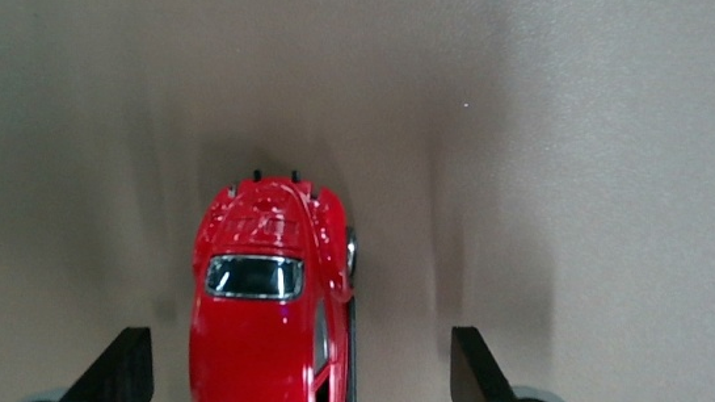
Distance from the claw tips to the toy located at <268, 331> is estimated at 1.7 inches.
